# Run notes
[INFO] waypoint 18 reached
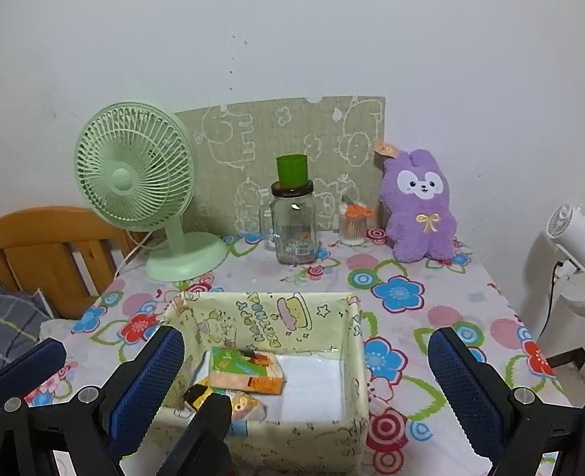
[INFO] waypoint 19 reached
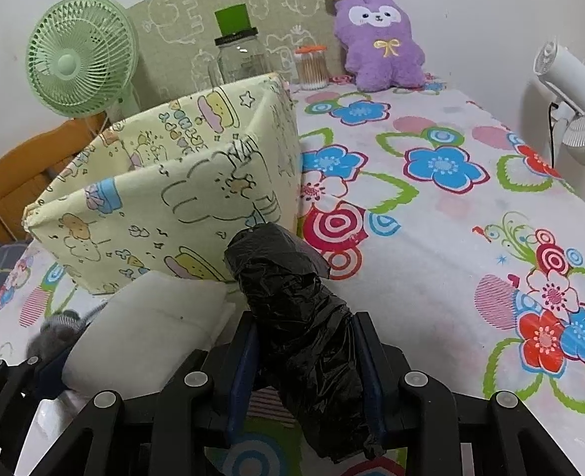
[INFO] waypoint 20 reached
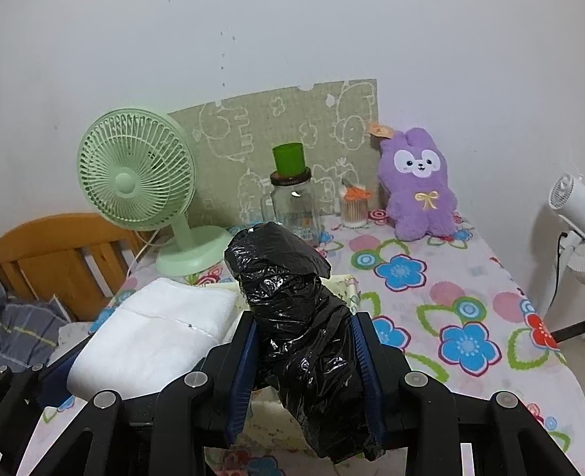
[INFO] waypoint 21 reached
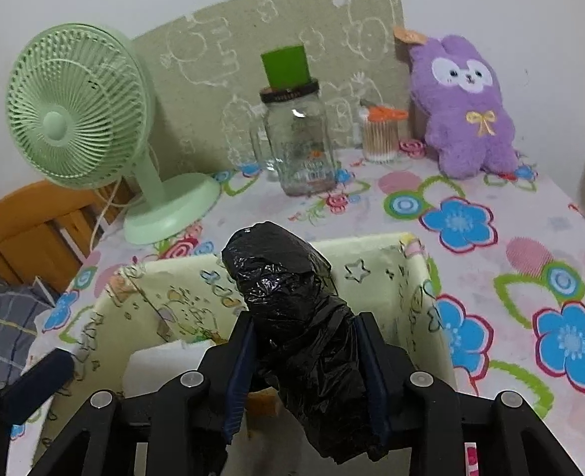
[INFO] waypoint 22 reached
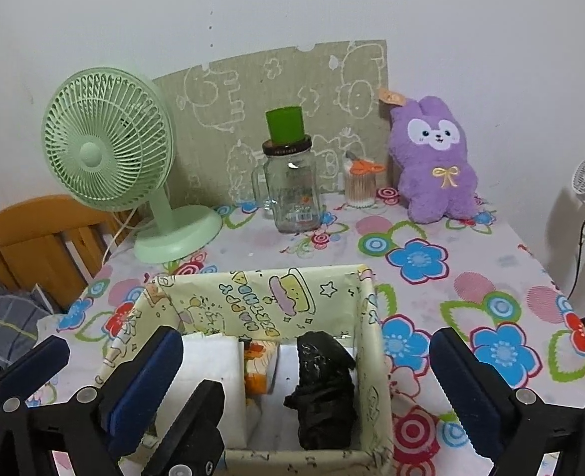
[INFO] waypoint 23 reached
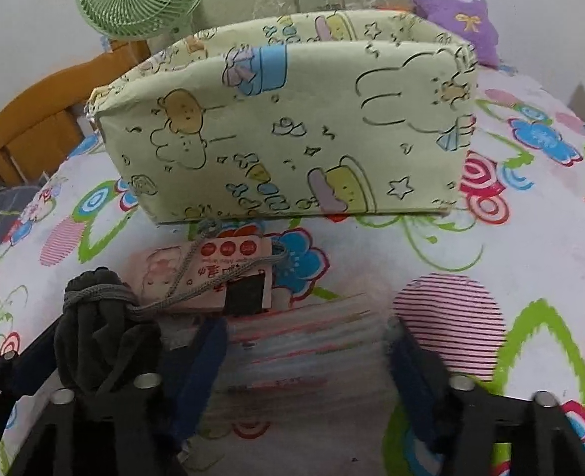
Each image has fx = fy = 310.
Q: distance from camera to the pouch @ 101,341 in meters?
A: 0.108 meters.
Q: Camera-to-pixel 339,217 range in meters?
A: 0.174 meters.
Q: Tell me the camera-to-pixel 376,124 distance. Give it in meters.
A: 0.123 meters.
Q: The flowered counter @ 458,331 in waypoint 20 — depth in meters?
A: 0.330 meters.
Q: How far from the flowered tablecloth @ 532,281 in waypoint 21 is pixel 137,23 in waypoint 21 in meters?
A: 0.627 meters.
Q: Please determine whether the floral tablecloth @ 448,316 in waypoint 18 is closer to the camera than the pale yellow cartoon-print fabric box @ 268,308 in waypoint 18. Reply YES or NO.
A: NO.
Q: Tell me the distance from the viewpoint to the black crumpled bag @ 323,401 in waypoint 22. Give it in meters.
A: 0.205 meters.
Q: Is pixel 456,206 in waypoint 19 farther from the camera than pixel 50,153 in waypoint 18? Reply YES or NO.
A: NO.
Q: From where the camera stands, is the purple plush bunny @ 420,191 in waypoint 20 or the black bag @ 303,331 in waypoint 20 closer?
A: The black bag.
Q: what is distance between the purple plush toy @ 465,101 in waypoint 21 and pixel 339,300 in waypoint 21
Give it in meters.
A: 0.340 meters.
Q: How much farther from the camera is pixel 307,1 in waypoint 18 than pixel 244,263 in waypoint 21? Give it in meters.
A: 0.351 meters.
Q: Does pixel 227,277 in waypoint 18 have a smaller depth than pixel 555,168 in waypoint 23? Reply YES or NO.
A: NO.
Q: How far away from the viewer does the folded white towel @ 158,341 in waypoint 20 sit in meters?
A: 0.124 meters.
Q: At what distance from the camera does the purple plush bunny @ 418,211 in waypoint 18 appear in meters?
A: 0.503 meters.
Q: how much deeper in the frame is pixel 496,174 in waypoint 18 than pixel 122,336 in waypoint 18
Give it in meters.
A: 0.182 meters.
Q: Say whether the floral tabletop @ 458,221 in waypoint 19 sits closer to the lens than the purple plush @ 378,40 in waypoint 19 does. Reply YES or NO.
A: YES.
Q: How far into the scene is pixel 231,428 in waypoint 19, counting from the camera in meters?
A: 0.065 meters.
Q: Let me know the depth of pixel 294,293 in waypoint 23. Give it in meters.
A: 0.145 meters.
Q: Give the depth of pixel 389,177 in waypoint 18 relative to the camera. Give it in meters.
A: 0.546 meters.
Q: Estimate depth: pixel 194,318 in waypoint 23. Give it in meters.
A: 0.141 meters.
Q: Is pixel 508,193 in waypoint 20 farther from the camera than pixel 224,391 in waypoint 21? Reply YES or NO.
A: YES.
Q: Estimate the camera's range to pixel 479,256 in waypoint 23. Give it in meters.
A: 0.139 meters.
